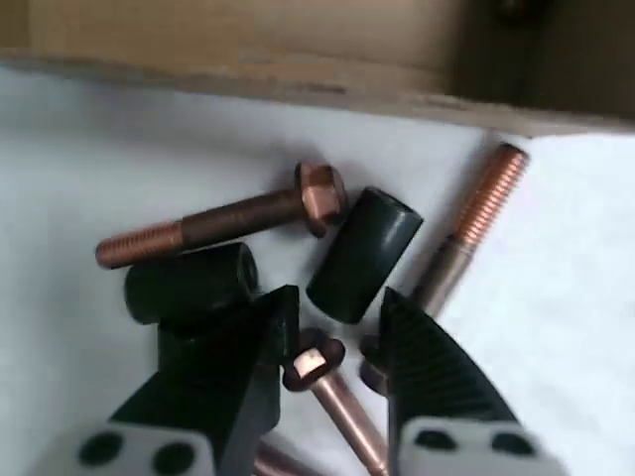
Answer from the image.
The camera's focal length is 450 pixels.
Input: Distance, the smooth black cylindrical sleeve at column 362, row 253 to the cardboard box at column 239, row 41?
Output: 6.8 cm.
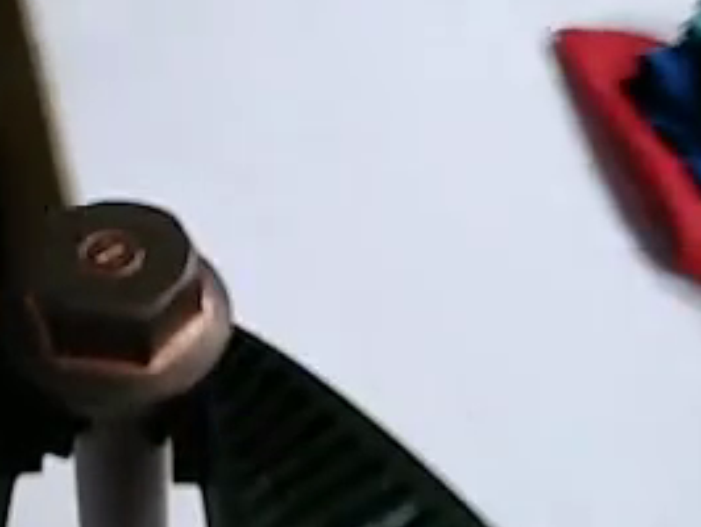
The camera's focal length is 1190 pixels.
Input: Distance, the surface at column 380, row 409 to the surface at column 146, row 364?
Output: 30.2 cm.
